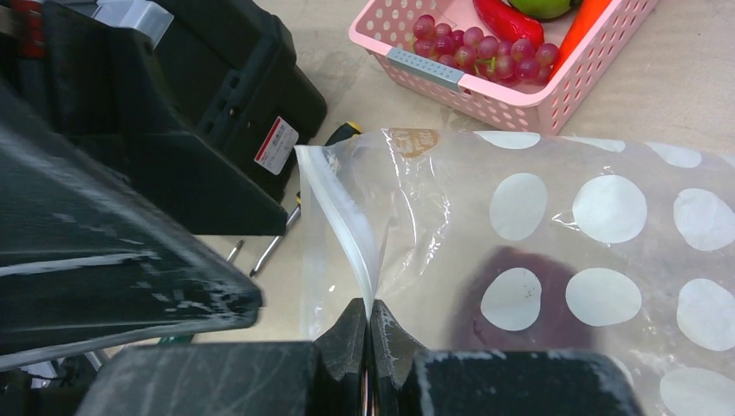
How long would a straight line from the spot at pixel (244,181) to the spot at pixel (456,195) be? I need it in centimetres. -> I'd say 12.5cm.
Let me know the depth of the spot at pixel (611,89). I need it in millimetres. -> It's about 309mm away.
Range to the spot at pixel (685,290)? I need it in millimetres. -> Maybe 212mm.
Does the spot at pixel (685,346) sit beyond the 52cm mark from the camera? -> no
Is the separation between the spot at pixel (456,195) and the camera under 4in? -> no
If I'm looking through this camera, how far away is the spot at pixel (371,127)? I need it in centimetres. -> That's 41.6cm.
